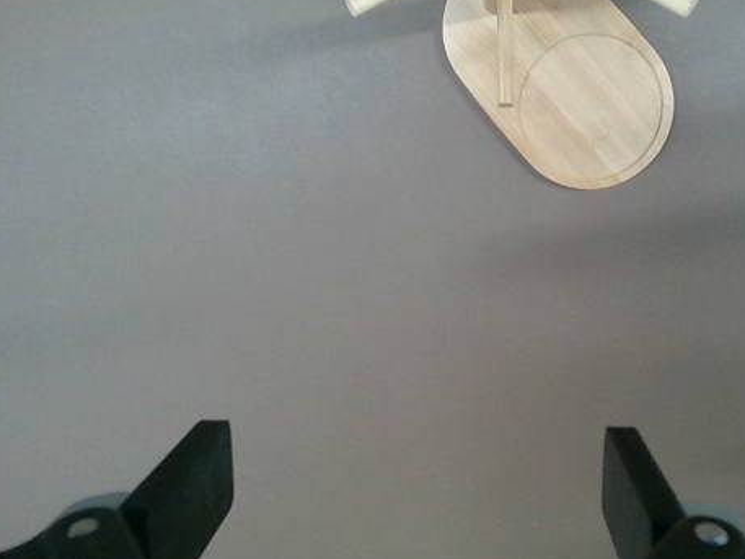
Which ways, and how much each, should the gripper shift so its fingertips land on the board @ <589, 118>? Right: 120mm / up: 118mm / forward: 378mm.
The wooden mug tree @ <563, 74> is on the left or the right of the end effector? Right.
What is the forward (approach-axis) distance from the jaw tips to the wooden mug tree @ <563, 74>? 375mm.
How big a vertical shift, in the end effector's frame, aims the gripper at the wooden mug tree @ <563, 74>? Up: 154mm.
